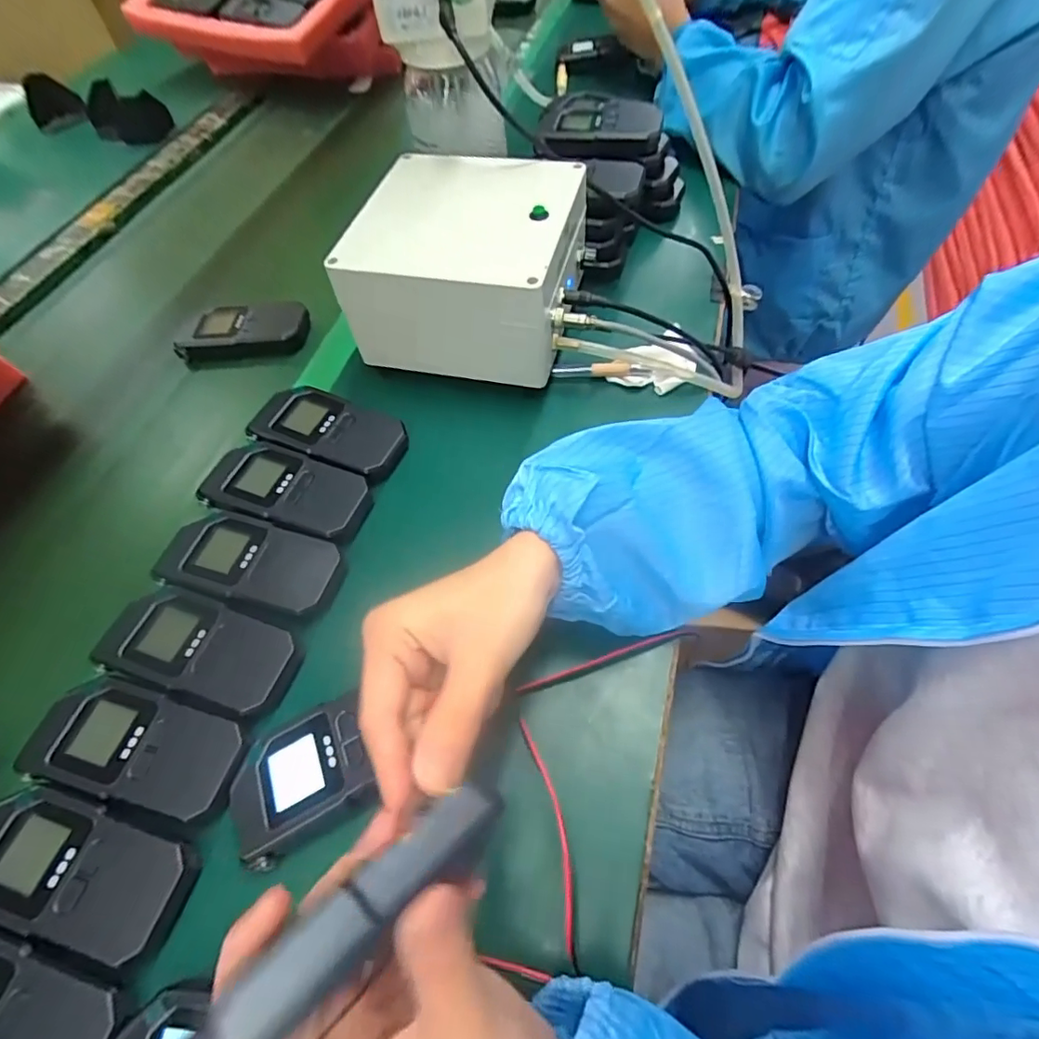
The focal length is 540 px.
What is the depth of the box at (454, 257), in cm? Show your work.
Endpoints: (324, 268), (578, 268)
True size ≈ 21.0 cm
Size in the image = 578 - 324 = 254 px
Distance from the camera = focal length · true size / size in the image = 540 · 21.0 / 254 = 44.6 cm
